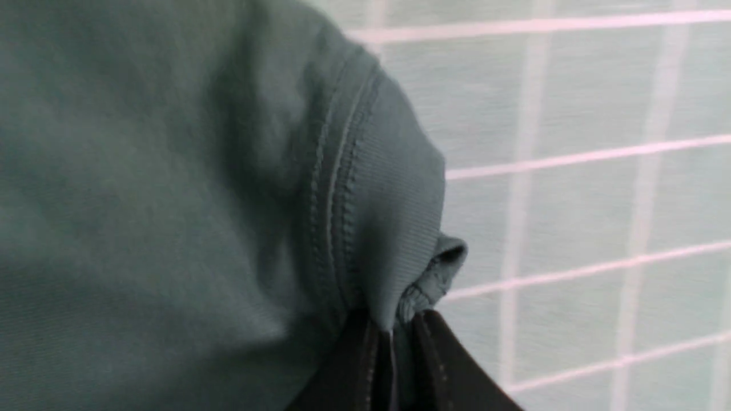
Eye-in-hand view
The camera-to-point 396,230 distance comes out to 0.108 m.
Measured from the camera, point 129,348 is 0.113 m away.
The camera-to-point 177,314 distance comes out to 0.112 m.
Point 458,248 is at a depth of 0.126 m.
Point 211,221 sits 0.110 m from the camera.
